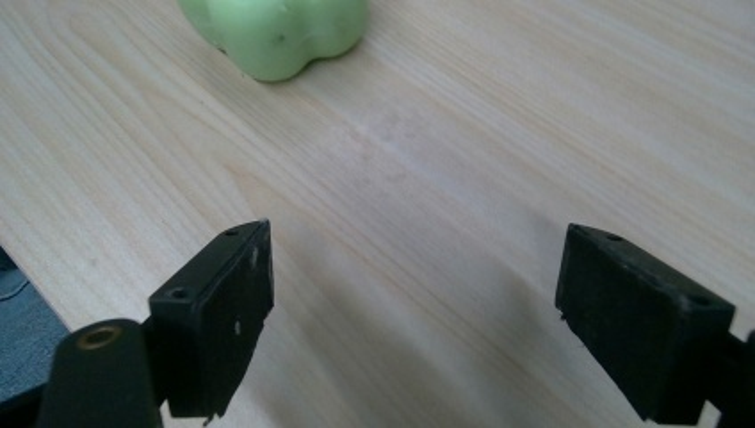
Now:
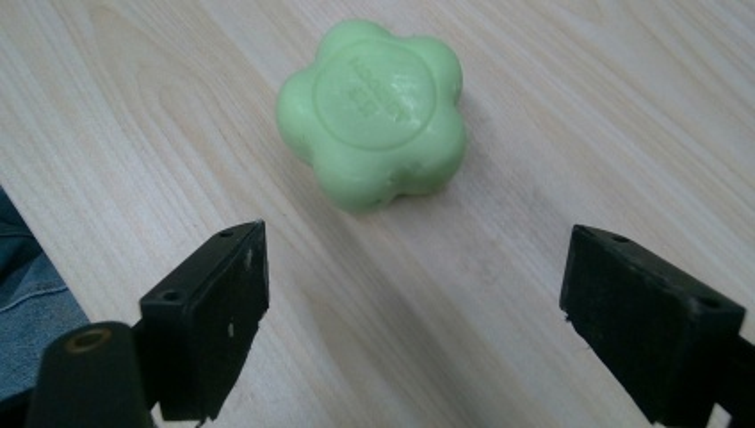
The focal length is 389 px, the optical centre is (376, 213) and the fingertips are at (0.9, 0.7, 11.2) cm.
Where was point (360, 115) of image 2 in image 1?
out of view
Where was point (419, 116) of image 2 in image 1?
out of view
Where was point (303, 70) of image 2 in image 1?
out of view
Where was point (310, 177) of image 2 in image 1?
[228, 66]
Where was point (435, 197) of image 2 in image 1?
[351, 58]
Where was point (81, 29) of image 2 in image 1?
out of view
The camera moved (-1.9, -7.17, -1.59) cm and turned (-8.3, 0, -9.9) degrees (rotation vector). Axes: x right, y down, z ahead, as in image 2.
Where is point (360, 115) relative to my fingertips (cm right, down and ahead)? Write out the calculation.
Same point in image 1: out of view, so can't triangulate
Depth by eye ≈ 12.1 cm
Right of the camera = (x − centre x) × depth / focal length = (360 − 376) × 12.1 / 389 = -0.5 cm
Down from the camera = (y − centre y) × depth / focal length = (115 − 213) × 12.1 / 389 = -3.0 cm
Offset = (right, down, depth) − fingertips = (-0.5, -3.0, 12.1) − (0.9, 0.7, 11.2) = (-1.4, -3.7, 0.9) cm
If I closed now, would that point be between the fingertips? no
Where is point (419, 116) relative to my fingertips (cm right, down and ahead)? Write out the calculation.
Same point in image 1: out of view, so can't triangulate
Depth by eye ≈ 12.1 cm
Right of the camera = (x − centre x) × depth / focal length = (419 − 376) × 12.1 / 389 = 1.3 cm
Down from the camera = (y − centre y) × depth / focal length = (116 − 213) × 12.1 / 389 = -3.0 cm
Offset = (right, down, depth) − fingertips = (1.3, -3.0, 12.1) − (0.9, 0.7, 11.2) = (0.4, -3.7, 0.9) cm
If I closed now, would that point be between the fingertips? no
